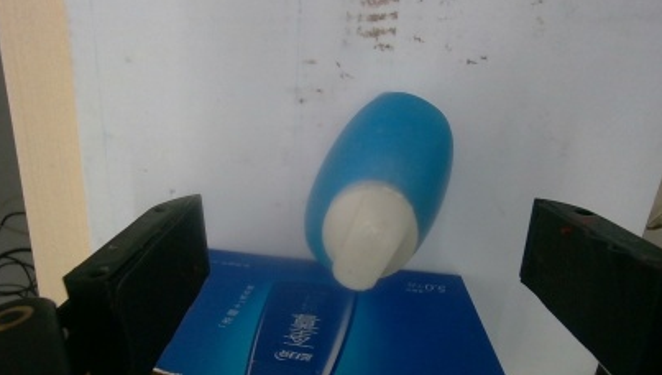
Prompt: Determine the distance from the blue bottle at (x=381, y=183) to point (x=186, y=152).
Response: 24 centimeters

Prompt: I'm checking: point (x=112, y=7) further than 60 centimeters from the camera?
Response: No

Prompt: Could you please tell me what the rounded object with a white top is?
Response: A blue plastic bottle

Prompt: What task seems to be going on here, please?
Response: The gripper seems to be getting ready to grasp the bottle.

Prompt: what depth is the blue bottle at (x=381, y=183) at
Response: 13 centimeters

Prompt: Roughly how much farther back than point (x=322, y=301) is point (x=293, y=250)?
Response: 7 centimeters

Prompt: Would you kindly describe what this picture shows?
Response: A blue bottle with a white top and a blue printed box are on a scuffed white surface, with two black gripper fingers at either side.

